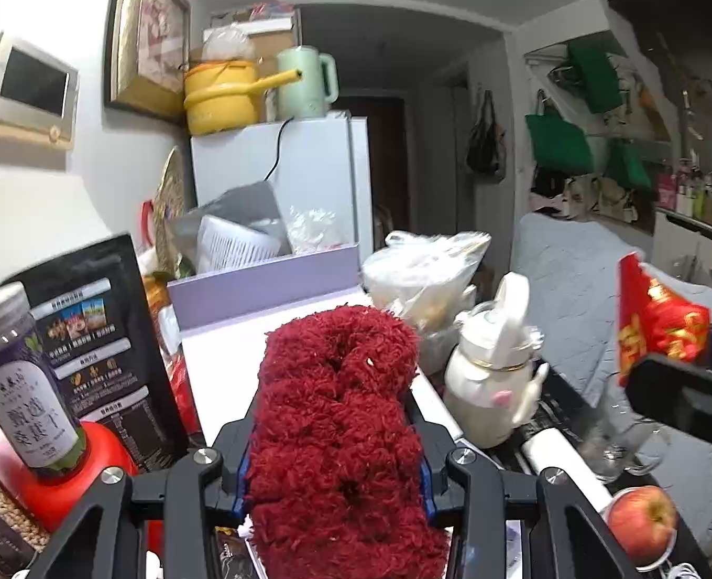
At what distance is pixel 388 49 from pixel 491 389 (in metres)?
2.620

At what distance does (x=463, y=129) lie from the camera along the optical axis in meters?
2.594

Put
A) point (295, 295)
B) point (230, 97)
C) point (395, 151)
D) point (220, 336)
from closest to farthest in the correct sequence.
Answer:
point (220, 336), point (295, 295), point (230, 97), point (395, 151)

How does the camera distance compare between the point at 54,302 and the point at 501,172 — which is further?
the point at 501,172

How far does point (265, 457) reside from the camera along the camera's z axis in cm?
7.0

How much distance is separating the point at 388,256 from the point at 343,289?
0.263 ft

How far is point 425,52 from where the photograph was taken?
6.642 ft

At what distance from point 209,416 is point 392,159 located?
148.01 inches

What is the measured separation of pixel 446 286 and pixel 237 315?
251mm

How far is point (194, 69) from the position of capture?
0.657m

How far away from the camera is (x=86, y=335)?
0.650 feet

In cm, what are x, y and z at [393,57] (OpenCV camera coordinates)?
(35.5, -196.4, 220.3)

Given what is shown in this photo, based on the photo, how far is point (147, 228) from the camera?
2.122ft

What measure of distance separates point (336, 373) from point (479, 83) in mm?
2540

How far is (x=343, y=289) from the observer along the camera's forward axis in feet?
1.302

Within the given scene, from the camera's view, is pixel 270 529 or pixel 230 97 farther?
pixel 230 97

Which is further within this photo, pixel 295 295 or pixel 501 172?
pixel 501 172

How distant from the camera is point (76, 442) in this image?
0.126 m

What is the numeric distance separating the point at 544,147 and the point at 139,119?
5.989ft

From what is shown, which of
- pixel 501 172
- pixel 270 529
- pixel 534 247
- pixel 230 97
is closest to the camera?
pixel 270 529

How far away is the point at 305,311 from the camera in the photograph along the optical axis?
1.180 ft

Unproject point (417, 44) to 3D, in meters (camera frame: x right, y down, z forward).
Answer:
(0.496, -1.830, 1.864)

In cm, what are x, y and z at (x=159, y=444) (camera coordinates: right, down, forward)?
(-19.0, 14.9, 24.4)
